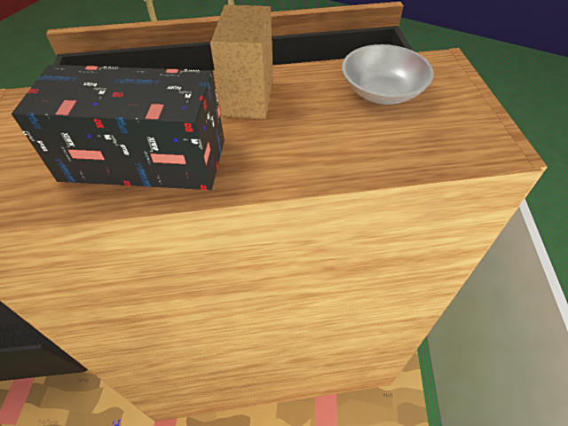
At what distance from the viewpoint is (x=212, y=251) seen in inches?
15.04

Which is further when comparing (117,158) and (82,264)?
(82,264)

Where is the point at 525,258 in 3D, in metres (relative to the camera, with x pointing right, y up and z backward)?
(0.549, -0.104, -0.925)

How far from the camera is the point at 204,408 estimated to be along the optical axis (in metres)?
0.826

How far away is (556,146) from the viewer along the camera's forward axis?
7.359ft

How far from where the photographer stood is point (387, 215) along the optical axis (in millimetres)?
376

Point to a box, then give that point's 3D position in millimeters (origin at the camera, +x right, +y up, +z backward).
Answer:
(125, 125), at (-114, 63, -295)

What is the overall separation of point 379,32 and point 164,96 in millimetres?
402

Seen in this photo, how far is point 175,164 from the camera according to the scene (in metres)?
0.323

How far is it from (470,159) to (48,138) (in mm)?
352

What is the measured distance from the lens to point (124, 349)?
0.533 meters

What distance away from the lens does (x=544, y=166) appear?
358 millimetres

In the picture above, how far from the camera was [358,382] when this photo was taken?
2.728 feet

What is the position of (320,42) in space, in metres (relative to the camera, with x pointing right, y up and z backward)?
(0.053, 0.246, -0.587)

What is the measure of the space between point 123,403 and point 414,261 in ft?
2.414

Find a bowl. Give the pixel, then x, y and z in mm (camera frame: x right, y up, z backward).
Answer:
(387, 73), at (111, 150, -438)

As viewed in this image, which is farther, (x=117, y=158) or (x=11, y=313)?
(x=11, y=313)

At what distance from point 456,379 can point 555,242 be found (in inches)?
38.34

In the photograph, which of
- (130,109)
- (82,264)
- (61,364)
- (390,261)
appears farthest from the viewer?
(61,364)
